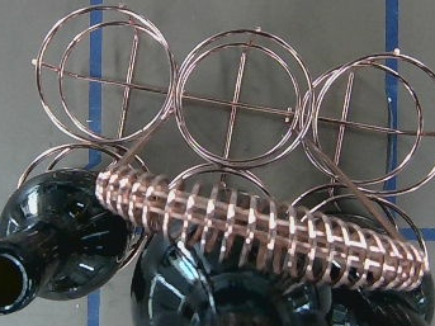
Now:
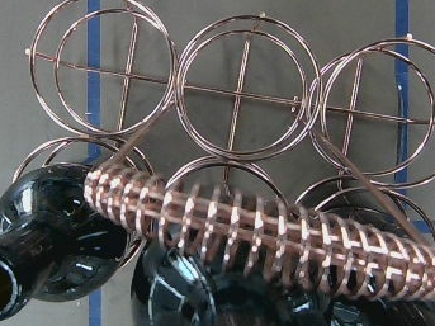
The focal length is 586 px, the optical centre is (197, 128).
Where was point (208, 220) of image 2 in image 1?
[207, 215]
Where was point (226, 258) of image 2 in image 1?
[223, 249]
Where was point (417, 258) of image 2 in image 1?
[394, 252]
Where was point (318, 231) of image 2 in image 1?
[305, 227]
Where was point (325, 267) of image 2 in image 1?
[310, 258]
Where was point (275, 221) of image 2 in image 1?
[267, 217]
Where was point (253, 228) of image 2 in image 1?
[246, 224]
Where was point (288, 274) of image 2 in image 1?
[277, 265]
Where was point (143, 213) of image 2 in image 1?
[149, 210]
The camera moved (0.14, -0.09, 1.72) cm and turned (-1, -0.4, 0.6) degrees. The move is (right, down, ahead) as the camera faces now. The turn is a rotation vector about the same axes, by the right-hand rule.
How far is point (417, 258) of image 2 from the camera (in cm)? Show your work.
Match in image 1: (394, 252)
Lens distortion: small
Corrected for the turn = (394, 252) rotated by (1, 0.4, -0.6) degrees = (399, 240)
Disparity in x = 399 - 417 = -18 px
Pixels from centre = 399 - 197 = 202 px
Depth = (focal length * move right - pixels from centre * move ahead) / disparity = (586 * 0.14 - 202 * 1.72) / (-18) = (82.04 - 347.44) / (-18) = -265.4 / (-18) = 14.7 cm
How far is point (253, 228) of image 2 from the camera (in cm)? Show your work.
Match in image 1: (246, 224)
Lens distortion: small
Corrected for the turn = (246, 224) rotated by (1, 0.4, -0.6) degrees = (251, 213)
Disparity in y = 213 - 228 = -15 px
Pixels from centre = 213 - 128 = 85 px
Depth = (focal length * move down - pixels from centre * move ahead) / disparity = (586 * (-0.09) - 85 * 1.72) / (-15) = (-52.74 - 146.2) / (-15) = -198.94 / (-15) = 13.3 cm
